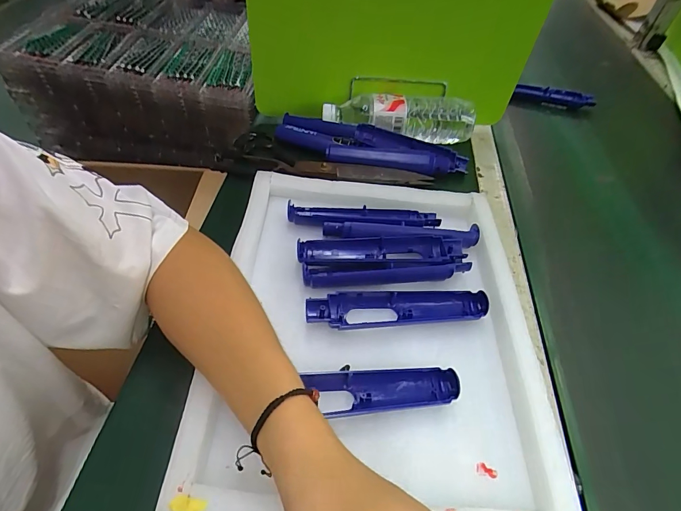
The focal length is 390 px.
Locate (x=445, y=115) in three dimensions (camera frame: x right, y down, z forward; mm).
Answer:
(156, -209, 576)

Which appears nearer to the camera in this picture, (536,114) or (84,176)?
(84,176)

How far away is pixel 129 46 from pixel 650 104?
3.836 feet

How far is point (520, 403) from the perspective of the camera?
332 millimetres

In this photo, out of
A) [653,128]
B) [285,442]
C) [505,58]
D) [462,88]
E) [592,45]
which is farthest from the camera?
[592,45]

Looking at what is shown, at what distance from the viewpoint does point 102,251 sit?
27.9cm

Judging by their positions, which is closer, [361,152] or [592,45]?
[361,152]

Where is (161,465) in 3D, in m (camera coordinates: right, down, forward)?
(-0.140, 0.165, 0.303)

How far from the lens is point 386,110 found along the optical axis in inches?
21.93

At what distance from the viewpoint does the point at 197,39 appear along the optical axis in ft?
3.327

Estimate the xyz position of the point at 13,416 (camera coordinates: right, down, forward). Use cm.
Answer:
(-27.7, 13.6, 32.7)

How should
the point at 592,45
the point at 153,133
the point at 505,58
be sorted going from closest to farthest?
the point at 505,58 → the point at 153,133 → the point at 592,45

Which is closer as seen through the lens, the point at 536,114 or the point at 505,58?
the point at 505,58

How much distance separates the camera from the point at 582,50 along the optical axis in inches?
41.89

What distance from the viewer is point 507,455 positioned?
12.31 inches

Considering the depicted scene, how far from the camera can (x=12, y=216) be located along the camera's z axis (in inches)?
9.59

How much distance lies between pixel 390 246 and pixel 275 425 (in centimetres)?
23.3

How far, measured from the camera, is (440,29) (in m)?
0.407

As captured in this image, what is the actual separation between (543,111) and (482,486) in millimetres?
688

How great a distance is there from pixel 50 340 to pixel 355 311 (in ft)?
0.845

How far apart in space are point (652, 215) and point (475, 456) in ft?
1.702

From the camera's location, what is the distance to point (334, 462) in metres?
0.213

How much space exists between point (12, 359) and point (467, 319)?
390 mm
